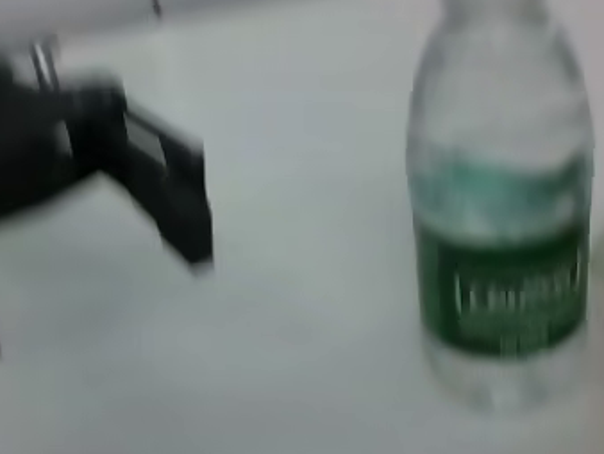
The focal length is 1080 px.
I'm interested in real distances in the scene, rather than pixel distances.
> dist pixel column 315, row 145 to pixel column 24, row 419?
~0.236 m.
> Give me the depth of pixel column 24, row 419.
~0.434 m.
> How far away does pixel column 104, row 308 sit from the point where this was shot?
~0.493 m.
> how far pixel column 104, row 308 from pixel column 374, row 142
~0.182 m.
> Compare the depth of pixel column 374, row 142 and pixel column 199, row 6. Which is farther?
Pixel column 199, row 6.
